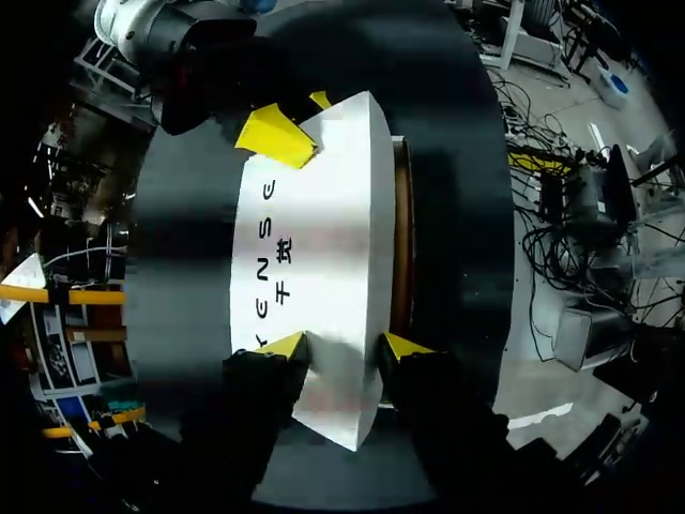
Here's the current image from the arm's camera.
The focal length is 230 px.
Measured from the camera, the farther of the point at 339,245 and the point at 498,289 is the point at 498,289.
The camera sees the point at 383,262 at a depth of 10.7cm.
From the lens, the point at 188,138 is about 29.1cm away.
